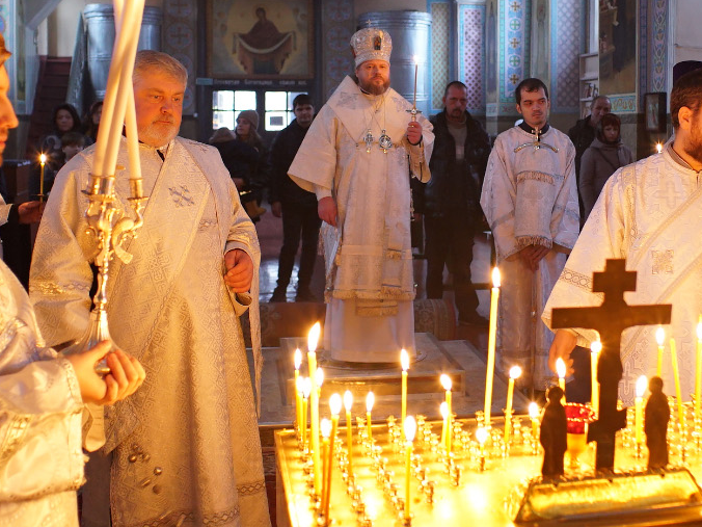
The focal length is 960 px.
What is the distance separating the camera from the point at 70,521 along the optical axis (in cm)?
177

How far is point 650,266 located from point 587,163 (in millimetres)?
4677

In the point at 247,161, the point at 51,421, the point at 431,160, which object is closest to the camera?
the point at 51,421

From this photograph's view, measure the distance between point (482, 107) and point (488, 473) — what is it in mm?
14710

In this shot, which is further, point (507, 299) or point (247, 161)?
point (247, 161)

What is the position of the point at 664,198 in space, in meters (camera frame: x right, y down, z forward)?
(1.02, -0.21, 3.07)

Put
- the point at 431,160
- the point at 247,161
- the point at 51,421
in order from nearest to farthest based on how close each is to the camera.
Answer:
the point at 51,421
the point at 431,160
the point at 247,161

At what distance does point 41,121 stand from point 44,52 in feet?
8.87

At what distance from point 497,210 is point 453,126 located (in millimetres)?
1604

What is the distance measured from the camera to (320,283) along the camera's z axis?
9.37m

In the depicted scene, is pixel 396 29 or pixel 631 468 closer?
pixel 631 468

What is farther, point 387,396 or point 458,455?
point 387,396

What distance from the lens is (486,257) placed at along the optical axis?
10.7m

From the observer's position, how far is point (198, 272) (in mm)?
3038

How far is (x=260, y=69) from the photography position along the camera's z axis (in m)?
17.4

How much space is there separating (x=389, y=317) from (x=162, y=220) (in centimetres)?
326

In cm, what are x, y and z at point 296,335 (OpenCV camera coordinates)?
(-36, 48, 683)

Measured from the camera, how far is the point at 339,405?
2202 mm

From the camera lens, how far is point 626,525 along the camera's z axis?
1.69 metres

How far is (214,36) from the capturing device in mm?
17293

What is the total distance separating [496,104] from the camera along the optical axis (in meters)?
15.0

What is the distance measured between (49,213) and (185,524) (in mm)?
1012

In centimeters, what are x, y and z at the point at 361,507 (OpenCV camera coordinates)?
(2, 43, 179)
